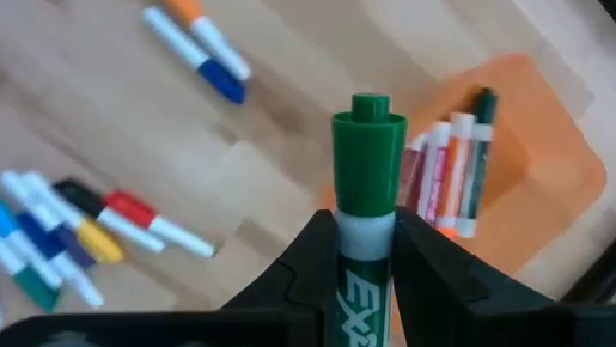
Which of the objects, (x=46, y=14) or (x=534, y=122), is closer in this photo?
(x=46, y=14)

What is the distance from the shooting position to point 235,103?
28.5 cm

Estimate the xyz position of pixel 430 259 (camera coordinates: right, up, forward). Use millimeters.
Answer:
(24, -17, 75)

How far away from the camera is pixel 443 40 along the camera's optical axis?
29.5cm

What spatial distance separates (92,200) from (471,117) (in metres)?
0.290

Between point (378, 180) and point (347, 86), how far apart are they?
0.713 feet

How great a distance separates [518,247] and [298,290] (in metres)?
0.318

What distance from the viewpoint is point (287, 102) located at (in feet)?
0.971

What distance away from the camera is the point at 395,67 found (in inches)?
11.69

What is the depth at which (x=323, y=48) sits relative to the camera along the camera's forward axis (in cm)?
28.9

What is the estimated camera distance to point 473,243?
320mm

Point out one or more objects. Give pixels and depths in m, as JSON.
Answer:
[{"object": "green marker", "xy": [369, 156], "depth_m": 0.089}]

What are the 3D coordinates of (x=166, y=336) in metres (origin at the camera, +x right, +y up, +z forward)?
(-0.013, -0.015, 0.037)

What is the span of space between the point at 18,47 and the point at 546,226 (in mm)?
431

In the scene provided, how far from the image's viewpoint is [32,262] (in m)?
0.296

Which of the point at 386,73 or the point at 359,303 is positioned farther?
the point at 386,73

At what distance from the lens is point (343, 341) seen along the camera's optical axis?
101mm

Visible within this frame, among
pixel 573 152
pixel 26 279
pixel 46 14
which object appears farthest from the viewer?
pixel 573 152
